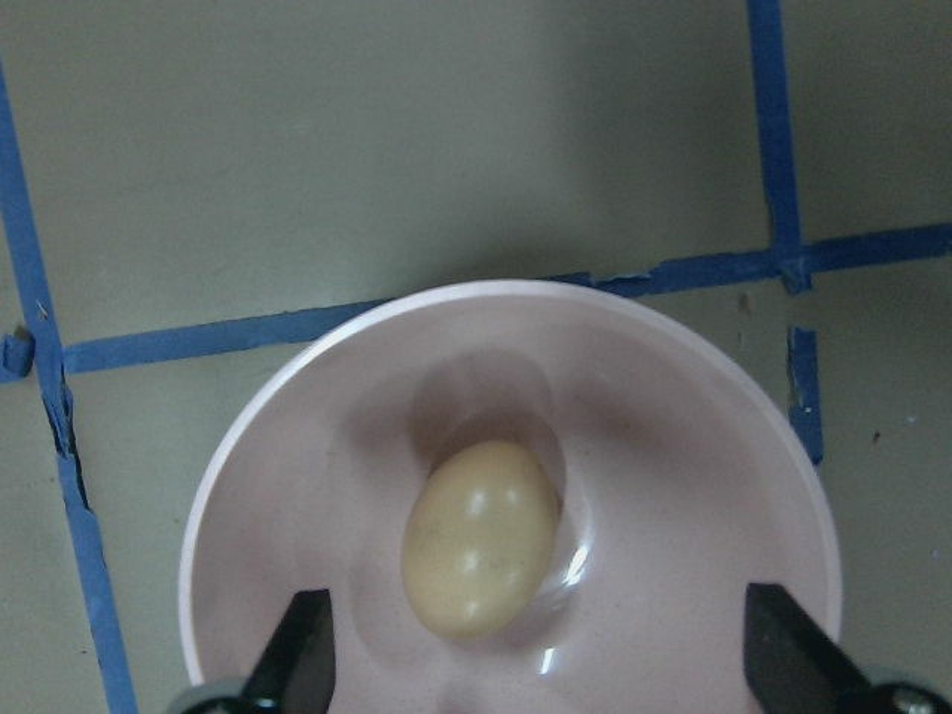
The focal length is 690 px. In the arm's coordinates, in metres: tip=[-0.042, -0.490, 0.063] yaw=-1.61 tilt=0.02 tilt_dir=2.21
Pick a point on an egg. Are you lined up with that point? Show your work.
Egg: at (484, 516)
Where the gripper would land: (526, 549)
Gap right in the image ≈ -0.011 m
Gap up in the image ≈ 0.010 m
Image right, in the arm's axes = (cos(yaw), sin(yaw)) = (cos(-1.61), sin(-1.61)) = (-0.039, -0.999)
Image up, in the arm's axes = (-sin(yaw), cos(yaw)) = (0.999, -0.039)
Move = gap right * image right + gap up * image up = -0.011 * (-0.039, -0.999) + 0.010 * (0.999, -0.039) = (0.010, 0.011) m
New position = tip + move = (-0.042, -0.490) + (0.010, 0.011) = (-0.032, -0.479) m
Distance to move = sqrt(0.010^2 + 0.011^2) = 0.015 m
Lined up (within 0.02 m)? 0.015 < 0.02, so yes
